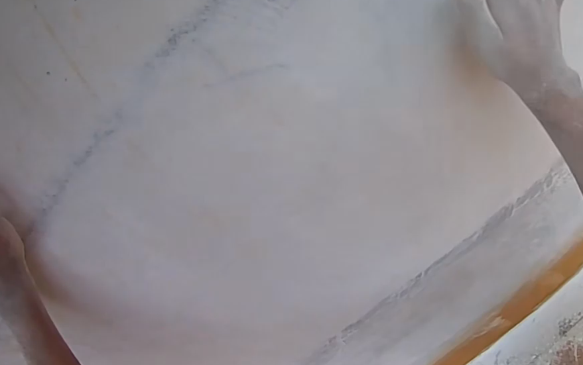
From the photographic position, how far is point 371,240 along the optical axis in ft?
1.580

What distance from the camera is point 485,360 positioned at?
1.303 meters

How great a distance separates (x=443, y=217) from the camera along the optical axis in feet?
1.676

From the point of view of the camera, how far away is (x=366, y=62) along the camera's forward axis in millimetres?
314

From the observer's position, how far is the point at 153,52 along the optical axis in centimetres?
25.3

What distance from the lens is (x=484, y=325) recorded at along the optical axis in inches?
41.03

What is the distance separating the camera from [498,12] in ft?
0.854
